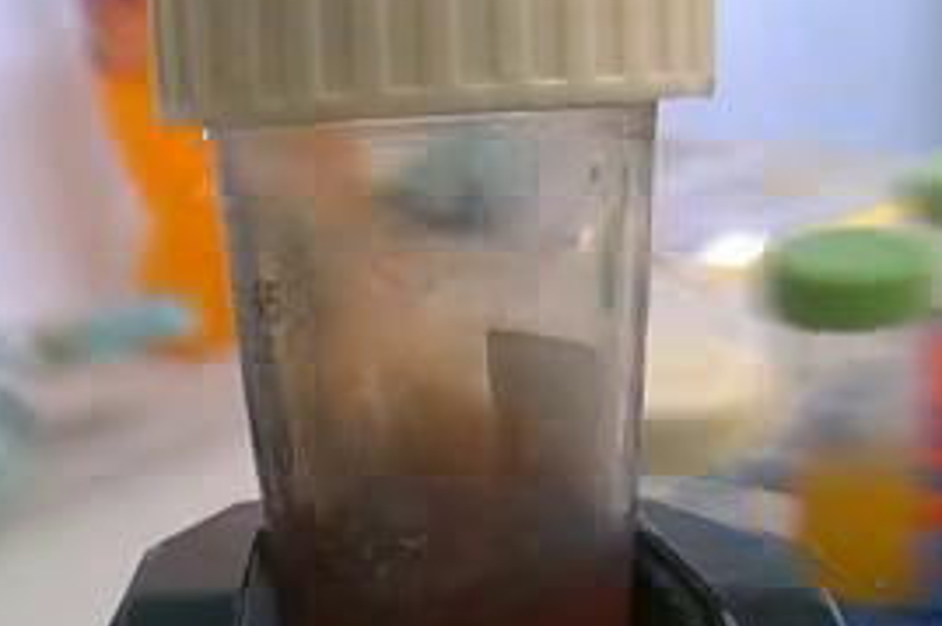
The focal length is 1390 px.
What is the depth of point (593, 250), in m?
0.08
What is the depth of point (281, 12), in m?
0.07
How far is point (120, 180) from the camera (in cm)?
69.3
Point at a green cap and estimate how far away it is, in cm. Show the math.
Position in the image: (842, 278)
Edges: (768, 279), (936, 279)
Size in the image = 936 − 768 = 168 px
Real size ≈ 3.3 cm
Depth = focal length × real size ÷ size in the image = 1390 × 3.3 ÷ 168 = 27.3 cm
